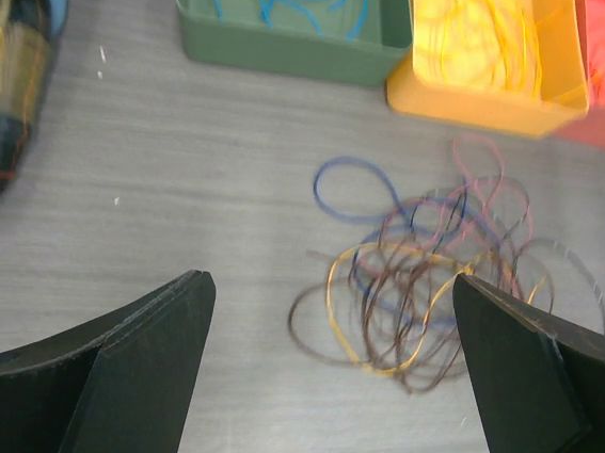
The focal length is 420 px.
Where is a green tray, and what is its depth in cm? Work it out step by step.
Location: (288, 47)
Edges: (181, 30), (411, 30)
Size in the image = 411 - 181 = 230 px
Actual size: about 18.2 cm
Distance = focal length * actual size / size in the image = 420 * 18.2 / 230 = 33.2 cm
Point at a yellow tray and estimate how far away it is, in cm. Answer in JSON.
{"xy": [420, 93], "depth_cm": 35.3}
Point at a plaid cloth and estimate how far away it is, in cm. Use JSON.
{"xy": [25, 2], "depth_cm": 25.9}
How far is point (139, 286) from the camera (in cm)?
29.7
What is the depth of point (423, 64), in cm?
41.0
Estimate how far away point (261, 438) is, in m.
0.300
